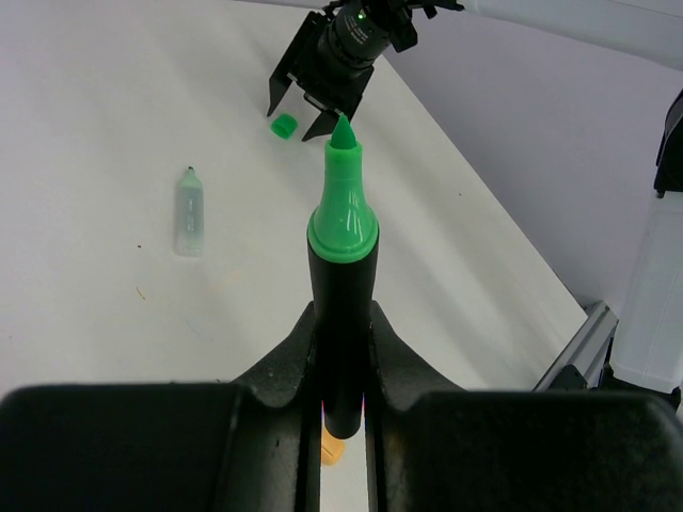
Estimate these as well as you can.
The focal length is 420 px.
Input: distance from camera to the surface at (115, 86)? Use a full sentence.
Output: The camera sees the surface at (115, 86) at a depth of 17.3 in.
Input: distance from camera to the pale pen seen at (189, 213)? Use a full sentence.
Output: The camera sees the pale pen seen at (189, 213) at a depth of 15.8 in.
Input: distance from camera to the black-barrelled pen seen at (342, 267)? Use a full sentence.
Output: The camera sees the black-barrelled pen seen at (342, 267) at a depth of 3.6 in.
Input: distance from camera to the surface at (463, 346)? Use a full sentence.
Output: The camera sees the surface at (463, 346) at a depth of 19.7 in.
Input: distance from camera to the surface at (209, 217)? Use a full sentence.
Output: The camera sees the surface at (209, 217) at a depth of 16.4 in.
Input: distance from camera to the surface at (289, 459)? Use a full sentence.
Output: The camera sees the surface at (289, 459) at a depth of 2.2 in.
